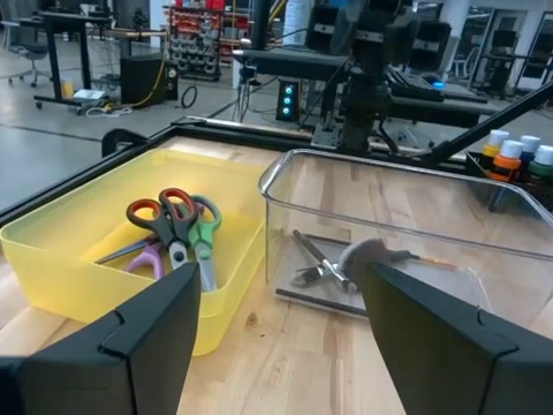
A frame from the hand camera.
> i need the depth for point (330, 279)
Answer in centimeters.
32.5
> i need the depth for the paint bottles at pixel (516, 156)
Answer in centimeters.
57.9
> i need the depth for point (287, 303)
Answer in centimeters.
34.0
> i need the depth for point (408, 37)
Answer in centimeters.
49.7
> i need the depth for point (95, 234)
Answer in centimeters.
38.5
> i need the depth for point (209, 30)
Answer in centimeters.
469.0
